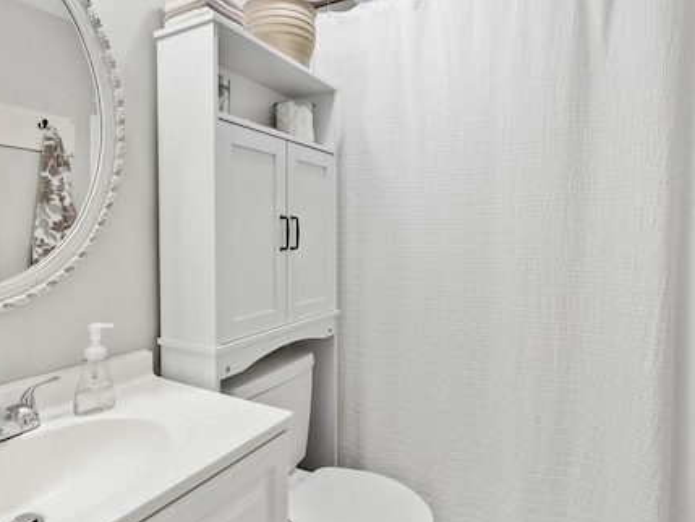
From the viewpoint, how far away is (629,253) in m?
1.39

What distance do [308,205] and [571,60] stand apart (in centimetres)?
90

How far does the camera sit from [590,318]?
4.76ft

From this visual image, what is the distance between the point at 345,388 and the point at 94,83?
51.3 inches

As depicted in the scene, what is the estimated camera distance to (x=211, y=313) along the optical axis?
115cm

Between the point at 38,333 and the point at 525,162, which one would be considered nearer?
the point at 38,333

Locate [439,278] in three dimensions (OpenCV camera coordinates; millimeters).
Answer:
(313, 57, 1632)

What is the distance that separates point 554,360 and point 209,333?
3.43ft

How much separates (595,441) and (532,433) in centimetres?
17

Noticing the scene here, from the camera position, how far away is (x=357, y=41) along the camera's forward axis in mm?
1721

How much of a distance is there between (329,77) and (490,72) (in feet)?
1.92

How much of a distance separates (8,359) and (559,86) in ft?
5.29

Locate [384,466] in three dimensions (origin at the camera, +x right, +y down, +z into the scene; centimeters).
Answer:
(13, 75, 175)

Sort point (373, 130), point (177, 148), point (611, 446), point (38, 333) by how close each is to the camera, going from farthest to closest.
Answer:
point (373, 130) > point (611, 446) > point (177, 148) > point (38, 333)

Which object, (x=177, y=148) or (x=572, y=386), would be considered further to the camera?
(x=572, y=386)

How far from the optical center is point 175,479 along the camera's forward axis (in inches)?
29.0

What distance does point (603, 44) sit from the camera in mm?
1407

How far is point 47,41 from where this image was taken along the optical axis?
3.25 ft

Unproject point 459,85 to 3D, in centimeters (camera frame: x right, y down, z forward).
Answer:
(37, -59, 157)

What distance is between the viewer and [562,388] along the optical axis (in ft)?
4.89

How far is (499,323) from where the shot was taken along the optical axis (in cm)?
155

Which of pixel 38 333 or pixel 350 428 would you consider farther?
pixel 350 428

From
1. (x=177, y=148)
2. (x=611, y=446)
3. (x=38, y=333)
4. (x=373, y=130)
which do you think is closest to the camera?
(x=38, y=333)
